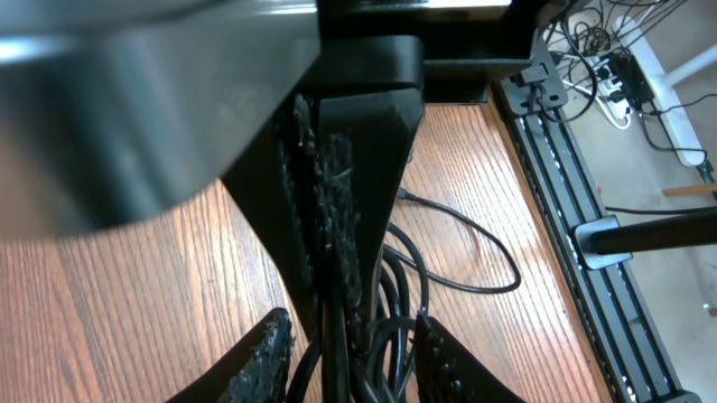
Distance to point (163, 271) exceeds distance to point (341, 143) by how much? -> That's about 0.279 m.
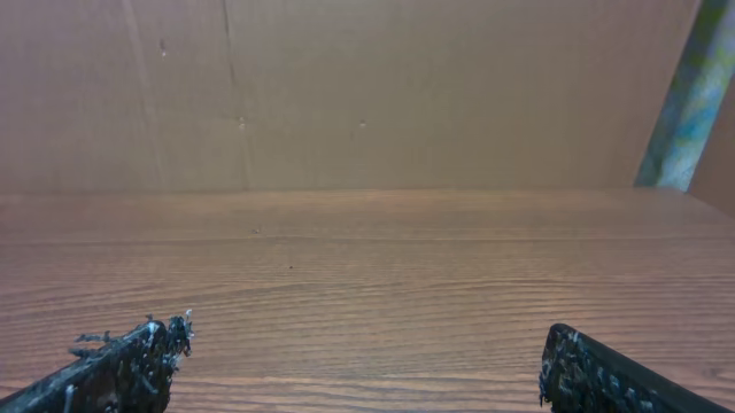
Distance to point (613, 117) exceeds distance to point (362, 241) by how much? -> That's about 0.109 m.
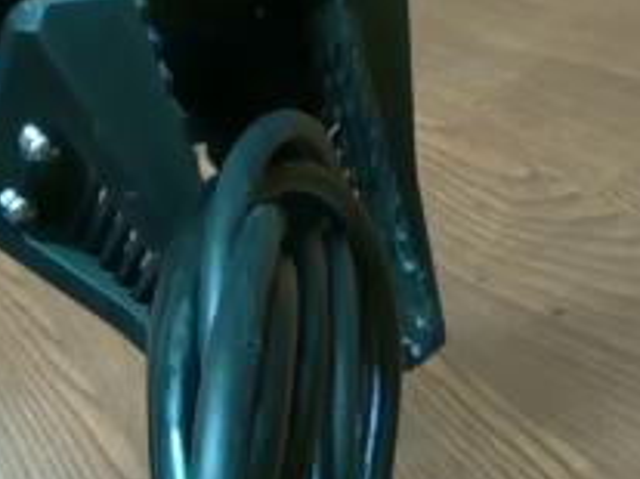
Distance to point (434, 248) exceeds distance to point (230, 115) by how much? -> That's about 0.372 m.
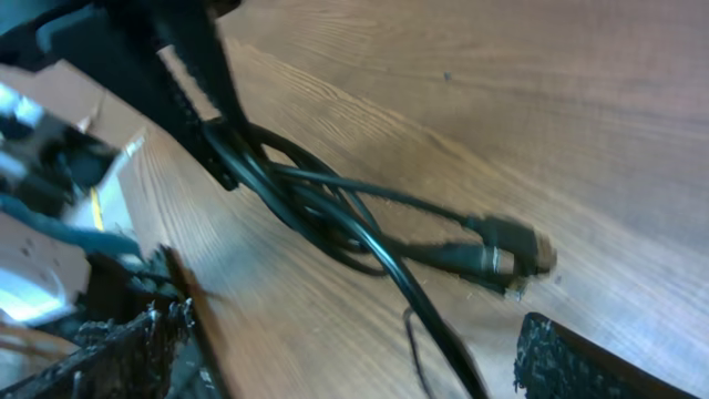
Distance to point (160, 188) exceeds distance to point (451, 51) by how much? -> That's about 0.258 m.
